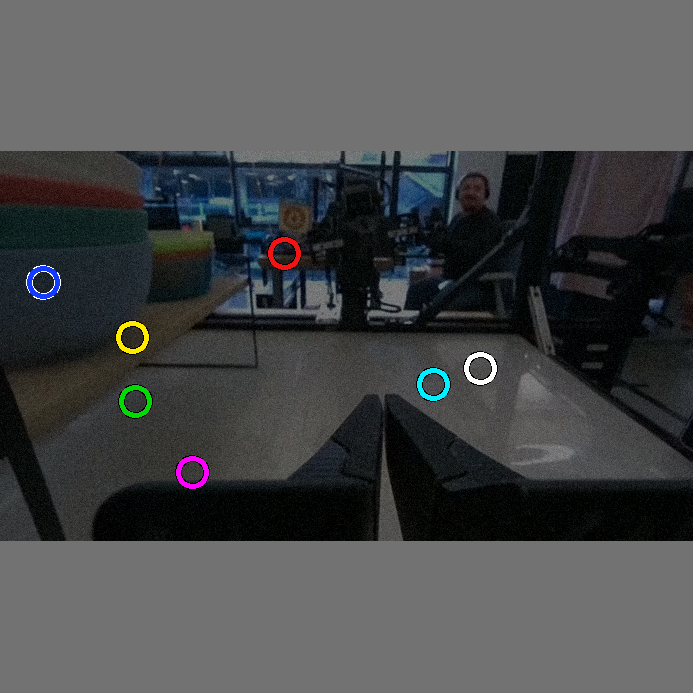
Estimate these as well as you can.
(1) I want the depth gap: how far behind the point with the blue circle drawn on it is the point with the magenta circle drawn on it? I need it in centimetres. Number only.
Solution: 16.7
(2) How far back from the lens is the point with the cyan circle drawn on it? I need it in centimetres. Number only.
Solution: 55.4
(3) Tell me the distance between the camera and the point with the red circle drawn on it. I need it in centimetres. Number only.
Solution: 225.2
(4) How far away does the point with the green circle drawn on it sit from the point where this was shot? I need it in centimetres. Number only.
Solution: 48.9
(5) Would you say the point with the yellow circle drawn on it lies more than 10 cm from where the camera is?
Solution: Yep.
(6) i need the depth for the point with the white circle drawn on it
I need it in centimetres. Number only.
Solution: 61.8
